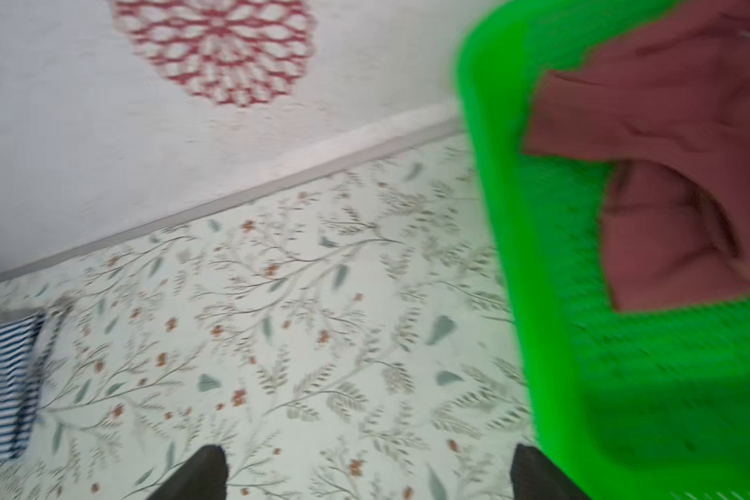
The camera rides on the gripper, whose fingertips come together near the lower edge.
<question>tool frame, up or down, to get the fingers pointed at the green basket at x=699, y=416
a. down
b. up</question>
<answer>a. down</answer>
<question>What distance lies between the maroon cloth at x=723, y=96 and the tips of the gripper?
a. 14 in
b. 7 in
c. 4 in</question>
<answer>a. 14 in</answer>
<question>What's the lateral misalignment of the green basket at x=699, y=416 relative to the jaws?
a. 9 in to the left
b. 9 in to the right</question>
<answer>b. 9 in to the right</answer>
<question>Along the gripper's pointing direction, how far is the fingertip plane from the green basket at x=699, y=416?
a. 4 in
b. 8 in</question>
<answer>a. 4 in</answer>
